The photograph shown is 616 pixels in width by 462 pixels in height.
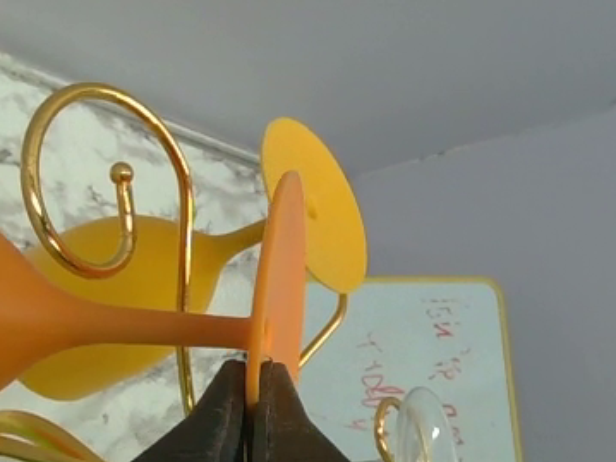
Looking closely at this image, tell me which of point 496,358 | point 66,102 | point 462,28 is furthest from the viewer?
point 496,358

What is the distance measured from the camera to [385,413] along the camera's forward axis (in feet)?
0.91

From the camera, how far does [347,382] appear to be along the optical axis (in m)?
0.75

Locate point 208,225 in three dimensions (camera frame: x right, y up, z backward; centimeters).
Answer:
(-11.1, 0.5, -74.7)

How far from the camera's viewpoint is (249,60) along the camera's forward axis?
0.64 meters

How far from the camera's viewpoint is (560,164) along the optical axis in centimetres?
88.4

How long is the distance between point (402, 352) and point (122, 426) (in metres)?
0.34

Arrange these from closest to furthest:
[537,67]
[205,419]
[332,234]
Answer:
[205,419] < [332,234] < [537,67]

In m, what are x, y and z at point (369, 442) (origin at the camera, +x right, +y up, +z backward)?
(0.068, -0.234, -0.730)

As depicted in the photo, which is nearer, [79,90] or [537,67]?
[79,90]

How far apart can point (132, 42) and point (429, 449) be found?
44.5cm

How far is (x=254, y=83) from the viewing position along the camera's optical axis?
68.8cm

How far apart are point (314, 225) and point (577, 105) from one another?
26.76 inches

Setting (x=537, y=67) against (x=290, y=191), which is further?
(x=537, y=67)

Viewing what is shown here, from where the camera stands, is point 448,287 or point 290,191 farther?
point 448,287

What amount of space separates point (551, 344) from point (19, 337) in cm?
82.2

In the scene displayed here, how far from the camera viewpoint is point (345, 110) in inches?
30.92

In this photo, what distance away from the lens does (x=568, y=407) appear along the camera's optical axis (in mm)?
833

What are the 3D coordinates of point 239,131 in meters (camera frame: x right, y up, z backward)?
(-0.082, 0.116, -0.808)

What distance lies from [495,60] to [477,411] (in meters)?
0.38

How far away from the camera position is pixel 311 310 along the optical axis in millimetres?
780

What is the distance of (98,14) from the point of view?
0.54 meters

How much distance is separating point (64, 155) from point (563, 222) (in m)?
0.61
